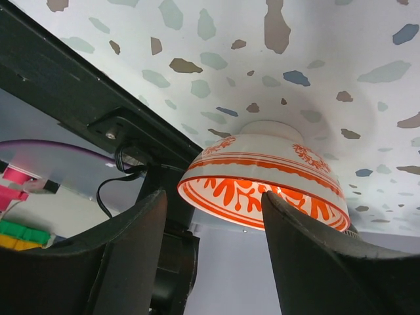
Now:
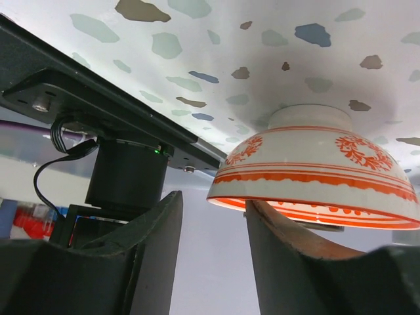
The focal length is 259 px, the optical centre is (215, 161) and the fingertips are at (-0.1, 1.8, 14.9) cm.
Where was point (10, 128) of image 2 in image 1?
[86, 154]
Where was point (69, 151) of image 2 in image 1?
[126, 171]
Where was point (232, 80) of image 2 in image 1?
[247, 113]
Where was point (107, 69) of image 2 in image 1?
[160, 107]
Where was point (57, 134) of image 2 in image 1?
[119, 156]
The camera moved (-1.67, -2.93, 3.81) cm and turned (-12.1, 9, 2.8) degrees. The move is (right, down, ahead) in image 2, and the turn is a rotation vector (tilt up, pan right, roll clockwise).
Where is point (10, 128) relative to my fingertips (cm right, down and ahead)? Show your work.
In image 1: (86, 154)
Lens distortion: small
Without the rotation = (86, 154) rotated by (12.1, -9, -2.8) degrees = (24, 103)
Disparity in y = 103 - 128 = -25 px
Pixels from centre = 103 - 161 = -58 px
Depth = (focal length · move down - pixels from centre · move ahead) / disparity = (259 · (-2.93) - (-58) · 3.81) / (-25) = (-758.87 - (-220.98)) / (-25) = -537.89 / (-25) = 21.5 cm
Right of the camera ≈ -17.3 cm
Down from the camera ≈ -2.8 cm
Offset = (right, down, depth) - fingertips = (-17.3, -2.8, 21.5) - (-0.1, 1.8, 14.9) = (-17.2, -4.6, 6.6) cm
Between the fingers? no
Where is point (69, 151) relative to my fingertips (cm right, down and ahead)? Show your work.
In image 1: (126, 171)
Lens distortion: small
Without the rotation = (126, 171) rotated by (12.1, -9, -2.8) degrees = (75, 120)
Disparity in y = 120 - 151 = -31 px
Pixels from centre = 120 - 161 = -41 px
Depth = (focal length · move down - pixels from centre · move ahead) / disparity = (259 · (-2.93) - (-41) · 3.81) / (-31) = (-758.87 - (-156.21)) / (-31) = -602.66 / (-31) = 19.4 cm
Right of the camera = (x - centre x) · depth / focal length = (69 - 215) · 19.4 / 259 = -10.9 cm
Down from the camera = (y - centre y) · depth / focal length = (151 - 161) · 19.4 / 259 = -0.7 cm
Offset = (right, down, depth) - fingertips = (-10.9, -0.7, 19.4) - (-0.1, 1.8, 14.9) = (-10.8, -2.5, 4.5) cm
Between the fingers? no
